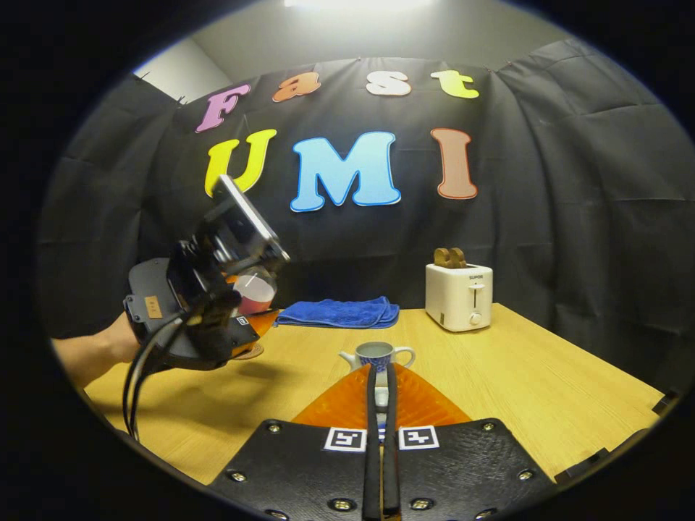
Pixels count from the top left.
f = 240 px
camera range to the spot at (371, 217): 70.9 cm
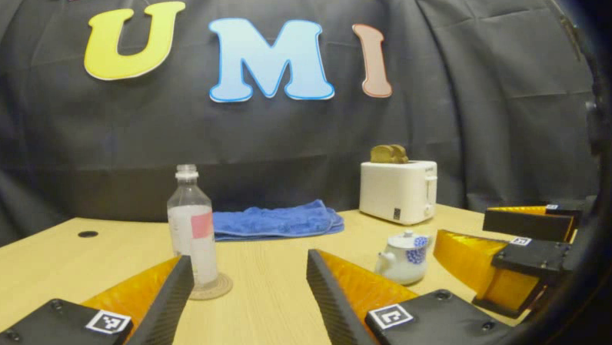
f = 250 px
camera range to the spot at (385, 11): 83.7 cm
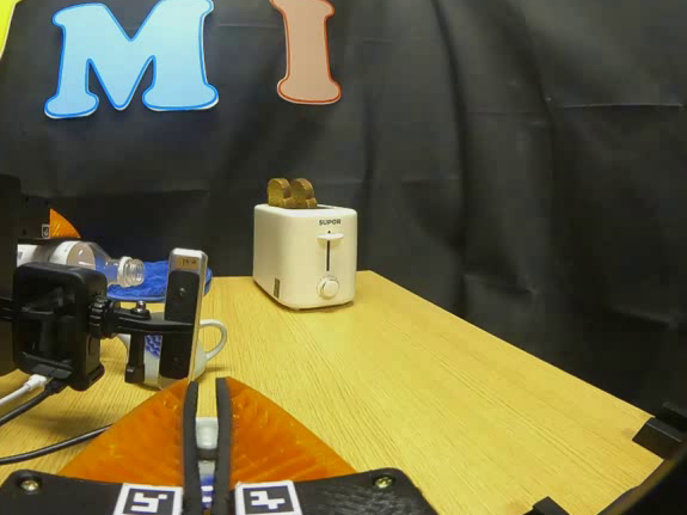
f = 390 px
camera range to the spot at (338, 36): 75.3 cm
